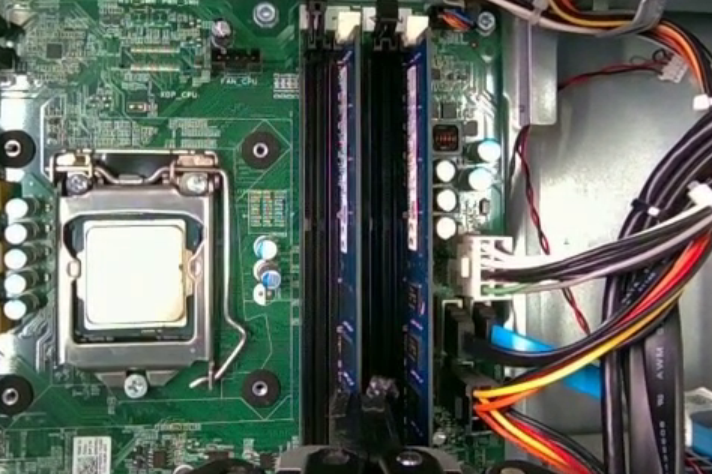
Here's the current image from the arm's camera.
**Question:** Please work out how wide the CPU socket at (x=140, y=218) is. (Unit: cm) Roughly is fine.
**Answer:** approximately 5 cm

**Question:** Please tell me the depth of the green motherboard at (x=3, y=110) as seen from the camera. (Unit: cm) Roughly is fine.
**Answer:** approximately 18 cm

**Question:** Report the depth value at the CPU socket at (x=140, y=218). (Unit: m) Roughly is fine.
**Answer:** approximately 0.18 m

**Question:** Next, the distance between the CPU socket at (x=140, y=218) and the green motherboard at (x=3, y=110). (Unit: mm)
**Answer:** approximately 54 mm

